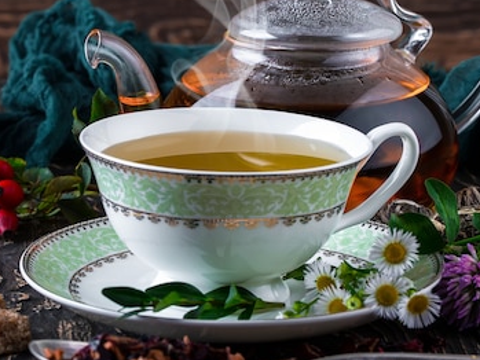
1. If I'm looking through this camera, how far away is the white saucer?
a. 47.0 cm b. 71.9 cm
b
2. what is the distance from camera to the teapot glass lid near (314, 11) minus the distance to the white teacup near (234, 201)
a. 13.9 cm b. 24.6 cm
a
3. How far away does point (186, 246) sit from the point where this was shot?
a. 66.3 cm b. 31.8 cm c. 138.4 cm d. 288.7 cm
a
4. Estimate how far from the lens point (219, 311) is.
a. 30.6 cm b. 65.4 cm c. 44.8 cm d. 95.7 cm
b
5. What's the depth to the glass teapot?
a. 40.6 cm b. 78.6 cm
b
